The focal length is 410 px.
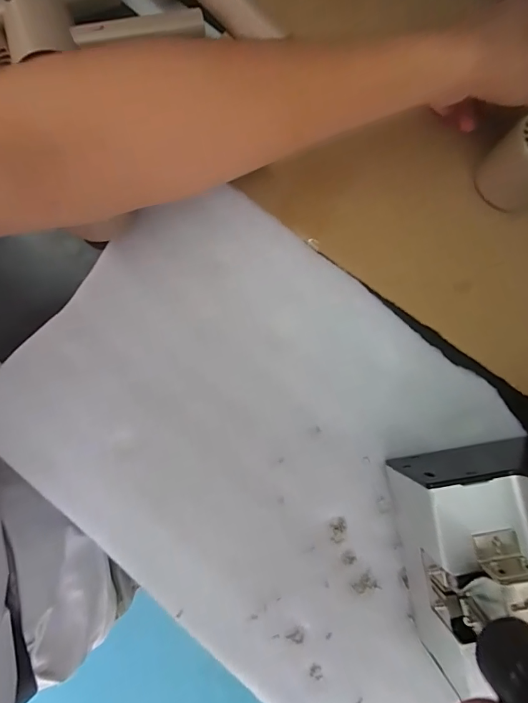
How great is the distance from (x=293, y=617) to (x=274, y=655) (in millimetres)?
29

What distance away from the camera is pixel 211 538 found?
0.317 m

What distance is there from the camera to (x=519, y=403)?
334 mm

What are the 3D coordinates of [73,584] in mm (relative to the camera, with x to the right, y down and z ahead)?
(-182, 219, 407)

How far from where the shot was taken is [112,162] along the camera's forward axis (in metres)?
0.180

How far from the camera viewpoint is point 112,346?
0.321 m

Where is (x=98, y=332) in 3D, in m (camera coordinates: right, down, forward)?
(-0.133, -0.017, 0.321)

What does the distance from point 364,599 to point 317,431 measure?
122mm

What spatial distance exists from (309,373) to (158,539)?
6.61 inches

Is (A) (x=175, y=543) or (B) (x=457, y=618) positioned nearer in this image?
(B) (x=457, y=618)

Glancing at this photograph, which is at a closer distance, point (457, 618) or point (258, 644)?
point (457, 618)

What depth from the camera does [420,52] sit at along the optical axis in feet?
0.696

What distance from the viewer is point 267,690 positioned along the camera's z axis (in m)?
0.317

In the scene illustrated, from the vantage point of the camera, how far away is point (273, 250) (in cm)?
32.6

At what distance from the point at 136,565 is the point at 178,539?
0.035 meters

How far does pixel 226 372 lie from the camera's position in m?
0.328

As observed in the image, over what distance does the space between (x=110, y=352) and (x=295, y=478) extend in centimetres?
17.4

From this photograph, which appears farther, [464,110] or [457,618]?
[464,110]

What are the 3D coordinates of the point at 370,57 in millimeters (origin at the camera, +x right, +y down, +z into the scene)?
(57, -157, 205)

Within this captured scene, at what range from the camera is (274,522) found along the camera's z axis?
318 millimetres

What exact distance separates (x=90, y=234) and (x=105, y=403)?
0.441 ft
